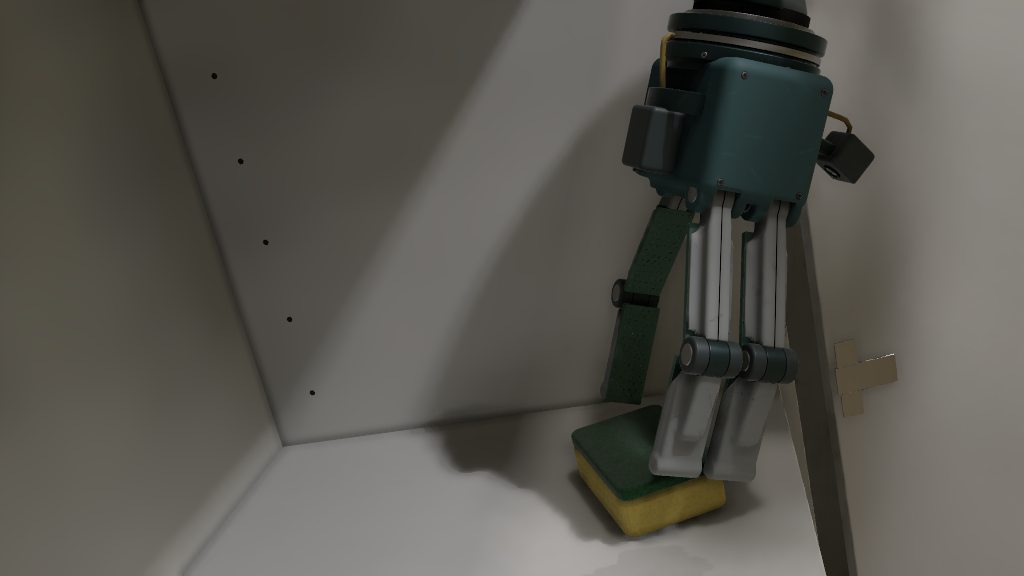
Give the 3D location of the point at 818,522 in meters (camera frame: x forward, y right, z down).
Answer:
(1.001, 0.319, 0.244)

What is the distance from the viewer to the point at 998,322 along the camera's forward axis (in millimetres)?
705

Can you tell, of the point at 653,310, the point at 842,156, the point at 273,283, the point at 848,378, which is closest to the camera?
the point at 842,156

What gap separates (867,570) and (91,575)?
1.833 feet

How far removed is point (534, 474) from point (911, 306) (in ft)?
0.978

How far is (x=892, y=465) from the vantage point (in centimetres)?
72.8

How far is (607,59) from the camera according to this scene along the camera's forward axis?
654 mm

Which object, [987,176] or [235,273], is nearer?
[987,176]

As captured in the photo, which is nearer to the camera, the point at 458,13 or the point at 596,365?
the point at 458,13

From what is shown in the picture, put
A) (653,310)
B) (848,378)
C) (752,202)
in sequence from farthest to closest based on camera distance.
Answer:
(848,378)
(653,310)
(752,202)

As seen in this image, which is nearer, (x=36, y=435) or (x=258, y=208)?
(x=36, y=435)

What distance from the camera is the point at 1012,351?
0.712m

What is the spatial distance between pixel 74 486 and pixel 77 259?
135mm

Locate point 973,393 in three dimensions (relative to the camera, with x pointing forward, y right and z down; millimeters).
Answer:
(719, 344, 79)

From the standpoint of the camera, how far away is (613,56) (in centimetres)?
65.3

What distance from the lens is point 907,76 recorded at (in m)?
0.647

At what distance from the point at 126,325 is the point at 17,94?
0.506 ft

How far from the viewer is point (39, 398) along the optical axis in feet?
1.741

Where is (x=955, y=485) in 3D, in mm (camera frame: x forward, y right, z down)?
(739, 340, 152)

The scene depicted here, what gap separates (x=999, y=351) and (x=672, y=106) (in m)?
0.359

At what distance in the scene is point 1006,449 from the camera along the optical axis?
2.410 feet

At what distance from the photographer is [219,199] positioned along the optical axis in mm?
732

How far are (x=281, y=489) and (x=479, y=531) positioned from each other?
193mm
